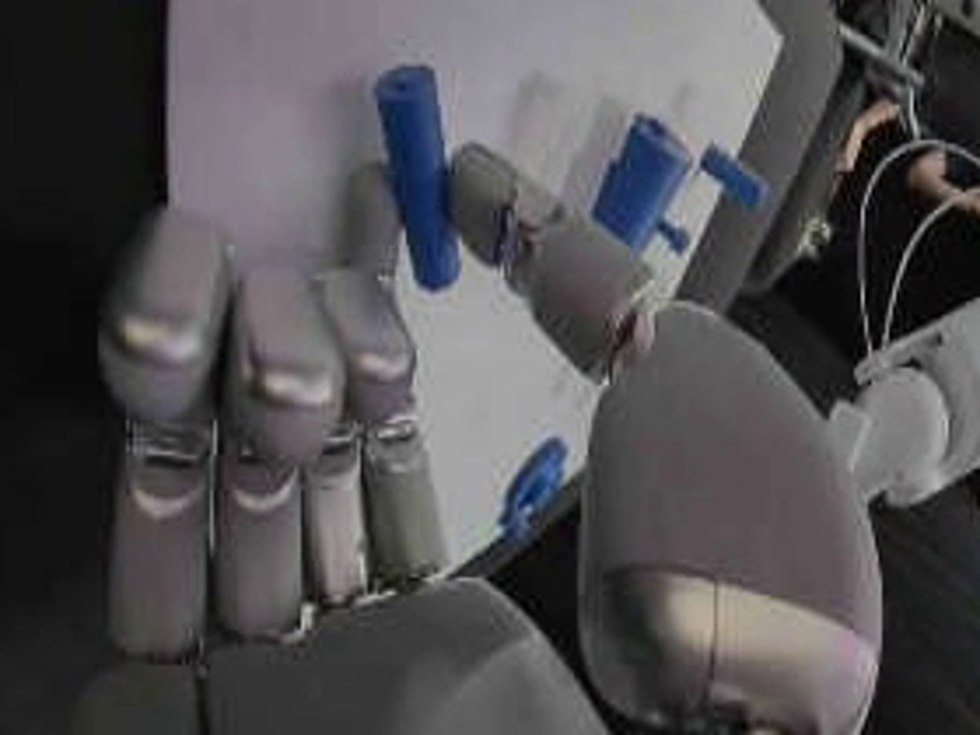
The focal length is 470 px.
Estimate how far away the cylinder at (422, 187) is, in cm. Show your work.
Real size ~ 5.5 cm
Edge pixels: (402, 69), (440, 293)
Size in the image = sqrt((440 - 402)**2 + (293 - 69)**2) = 227 px
Distance from the camera = focal length * real size / size in the image = 470 * 5.5 / 227 = 11.4 cm
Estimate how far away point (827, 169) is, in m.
1.16
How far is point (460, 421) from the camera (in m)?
0.23
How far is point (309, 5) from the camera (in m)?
0.09
